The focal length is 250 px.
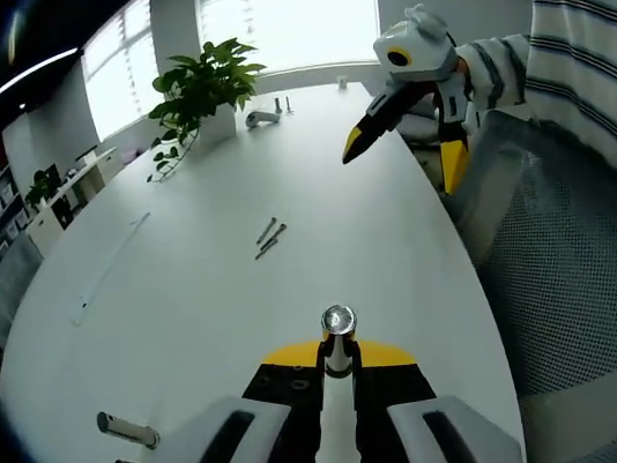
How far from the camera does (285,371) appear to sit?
0.08 meters

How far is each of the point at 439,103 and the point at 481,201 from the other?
0.15 m

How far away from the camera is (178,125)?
644 mm

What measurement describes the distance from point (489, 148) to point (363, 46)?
7.521ft

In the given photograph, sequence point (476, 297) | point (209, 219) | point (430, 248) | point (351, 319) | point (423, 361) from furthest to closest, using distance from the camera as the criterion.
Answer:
1. point (209, 219)
2. point (430, 248)
3. point (476, 297)
4. point (423, 361)
5. point (351, 319)

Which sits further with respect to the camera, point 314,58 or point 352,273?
point 314,58

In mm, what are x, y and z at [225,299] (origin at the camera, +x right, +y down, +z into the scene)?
(-93, 75, 255)

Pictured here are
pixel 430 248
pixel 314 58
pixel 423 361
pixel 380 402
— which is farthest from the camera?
pixel 314 58

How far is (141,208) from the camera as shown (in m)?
0.50

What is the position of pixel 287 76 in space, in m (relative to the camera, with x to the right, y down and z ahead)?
(-0.241, -1.479, 2.002)

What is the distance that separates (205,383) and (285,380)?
165 millimetres

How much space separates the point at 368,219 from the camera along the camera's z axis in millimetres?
317

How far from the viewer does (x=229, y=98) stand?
0.65 meters

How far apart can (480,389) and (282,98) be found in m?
1.46

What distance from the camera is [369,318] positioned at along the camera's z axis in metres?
0.21

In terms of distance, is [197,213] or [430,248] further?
[197,213]

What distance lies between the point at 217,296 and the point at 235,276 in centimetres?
3.2

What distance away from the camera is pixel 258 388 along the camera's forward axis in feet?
0.23

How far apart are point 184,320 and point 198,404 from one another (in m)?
0.10

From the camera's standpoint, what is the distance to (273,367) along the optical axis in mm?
82

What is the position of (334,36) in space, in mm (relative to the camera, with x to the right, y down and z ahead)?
(187, -1847, 1758)

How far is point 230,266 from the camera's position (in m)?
0.29

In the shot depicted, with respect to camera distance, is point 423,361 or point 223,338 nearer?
point 423,361
